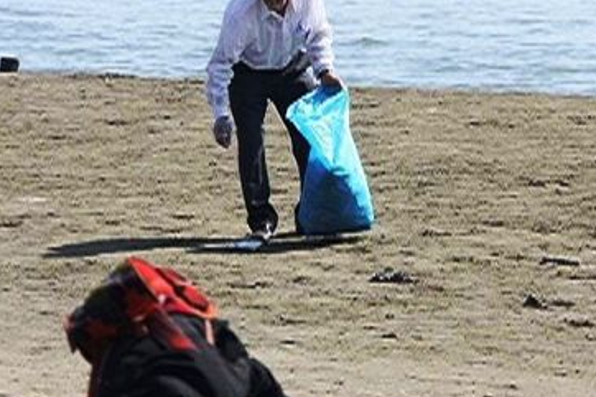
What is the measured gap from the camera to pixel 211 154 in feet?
94.3

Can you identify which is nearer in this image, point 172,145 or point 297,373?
point 297,373

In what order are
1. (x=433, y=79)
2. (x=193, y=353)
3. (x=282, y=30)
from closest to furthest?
1. (x=193, y=353)
2. (x=282, y=30)
3. (x=433, y=79)

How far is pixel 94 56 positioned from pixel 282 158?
13.2 m

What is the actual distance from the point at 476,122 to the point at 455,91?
3.22 m

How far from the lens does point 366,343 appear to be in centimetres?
2002

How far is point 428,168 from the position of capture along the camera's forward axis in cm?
2787

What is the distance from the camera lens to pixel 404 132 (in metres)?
30.1

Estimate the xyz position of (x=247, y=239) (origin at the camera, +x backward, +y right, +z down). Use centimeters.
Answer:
(-2420, -26, 22)

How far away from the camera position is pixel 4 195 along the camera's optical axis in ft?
87.2

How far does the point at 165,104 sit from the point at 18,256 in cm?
846

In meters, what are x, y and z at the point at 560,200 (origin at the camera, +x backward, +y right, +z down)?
(-26.20, 1.50, 0.01)

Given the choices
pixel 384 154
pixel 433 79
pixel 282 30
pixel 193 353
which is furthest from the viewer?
pixel 433 79

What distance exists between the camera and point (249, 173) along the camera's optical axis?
24158 millimetres

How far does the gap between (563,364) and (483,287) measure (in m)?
2.88

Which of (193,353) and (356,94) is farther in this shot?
(356,94)

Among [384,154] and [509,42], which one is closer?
[384,154]

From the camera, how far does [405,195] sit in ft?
87.3

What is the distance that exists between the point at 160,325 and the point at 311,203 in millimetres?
13487

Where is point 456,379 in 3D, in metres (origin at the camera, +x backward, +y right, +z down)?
(-18.69, 0.65, 0.74)

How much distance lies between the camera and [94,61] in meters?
40.7

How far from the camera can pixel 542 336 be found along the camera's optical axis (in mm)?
20418

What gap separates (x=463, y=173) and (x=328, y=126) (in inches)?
151
